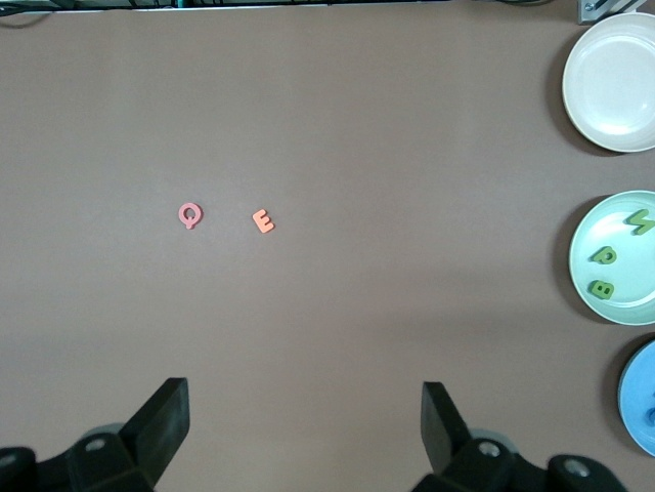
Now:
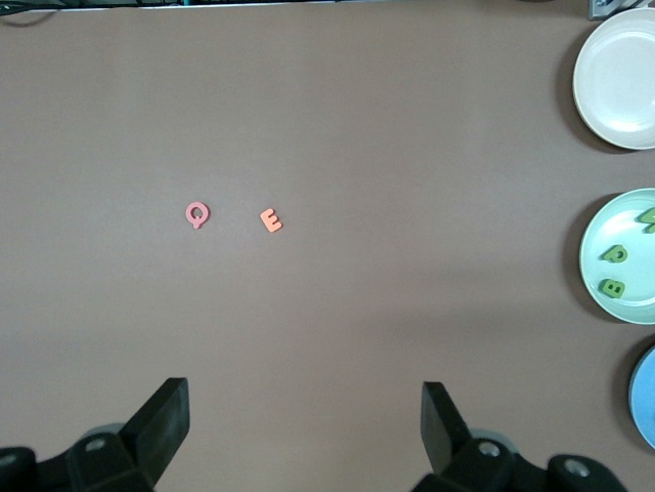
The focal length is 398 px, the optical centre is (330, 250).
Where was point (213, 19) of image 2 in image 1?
[206, 22]
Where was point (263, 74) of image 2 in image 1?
[256, 76]
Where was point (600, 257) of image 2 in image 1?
[589, 259]
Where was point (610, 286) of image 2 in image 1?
[599, 287]
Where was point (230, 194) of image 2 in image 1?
[223, 195]
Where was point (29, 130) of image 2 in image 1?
[23, 131]
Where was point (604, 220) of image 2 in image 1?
[593, 222]
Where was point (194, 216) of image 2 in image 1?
[187, 217]
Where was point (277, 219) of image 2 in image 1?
[270, 220]
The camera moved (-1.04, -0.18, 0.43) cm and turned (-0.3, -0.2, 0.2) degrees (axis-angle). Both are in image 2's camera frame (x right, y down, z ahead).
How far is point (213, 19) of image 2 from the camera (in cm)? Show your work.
Same point in image 1: (206, 22)
Lens distortion: small
Corrected for the turn = (206, 22) rotated by (0.3, 0.2, -0.2) degrees = (206, 20)
Parallax in x = 206 - 213 = -7 px, too small to triangulate
Depth by eye ~ 58.3 cm
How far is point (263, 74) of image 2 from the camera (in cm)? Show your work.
Same point in image 1: (256, 76)
Lens distortion: small
Corrected for the turn = (256, 76) rotated by (0.3, 0.2, -0.2) degrees = (257, 74)
Parallax in x = 257 - 263 = -6 px, too small to triangulate
Depth by eye ~ 58.6 cm
